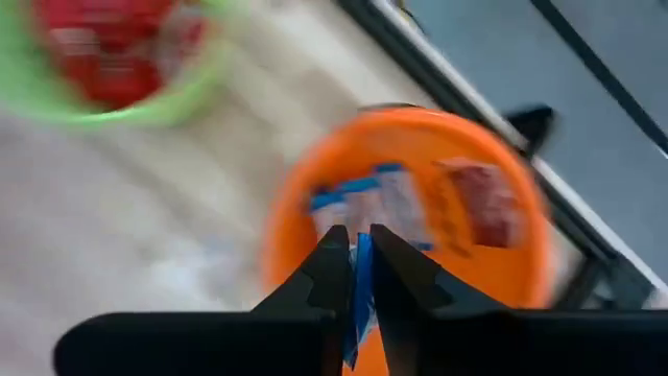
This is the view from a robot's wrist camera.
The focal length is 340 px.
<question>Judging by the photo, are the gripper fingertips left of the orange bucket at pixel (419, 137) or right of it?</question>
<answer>left</answer>
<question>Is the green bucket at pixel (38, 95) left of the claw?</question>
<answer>yes</answer>
